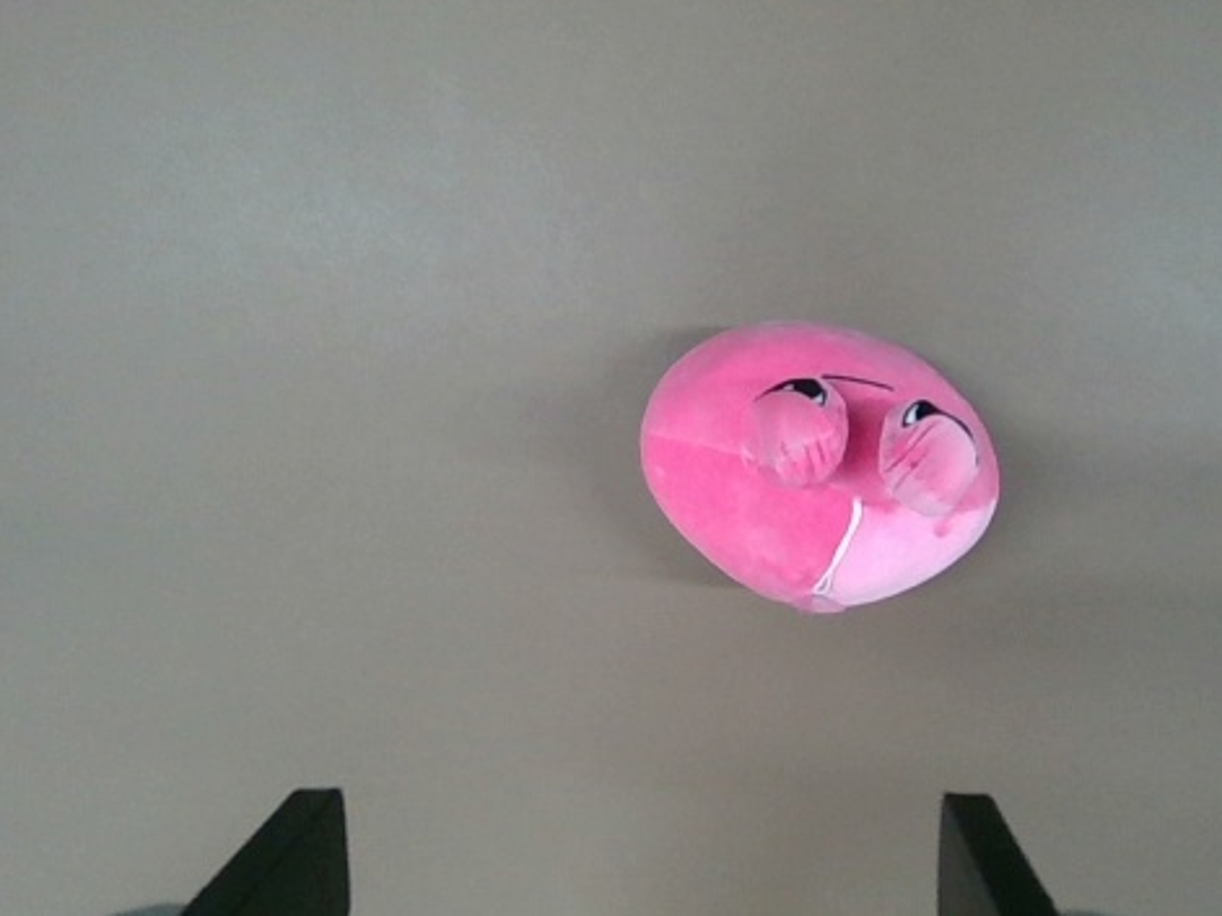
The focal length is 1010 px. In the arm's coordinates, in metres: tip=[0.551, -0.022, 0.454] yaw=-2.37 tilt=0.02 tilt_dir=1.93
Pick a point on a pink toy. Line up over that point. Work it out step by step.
Pink toy: at (815, 460)
Going straight down, the gripper lands at: (693, 517)
Offset right in the picture ≈ 0.055 m
Offset up in the picture ≈ 0.038 m
Picture right, in the arm's axes = (cos(yaw), sin(yaw)) = (cos(-2.37), sin(-2.37)) = (-0.717, -0.697)
Picture up, in the arm's axes = (-sin(yaw), cos(yaw)) = (0.697, -0.717)
Move = offset right · picture right + offset up · picture up = 0.055 · (-0.717, -0.697) + 0.038 · (0.697, -0.717) = (-0.013, -0.066) m
Target = tip + move = (0.551, -0.022) + (-0.013, -0.066) = (0.538, -0.088) m
Distance to move = √((-0.013)² + (-0.066)²) = 0.067 m
Already lined up (within 0.02 m)? 0.067 ≥ 0.02, so no
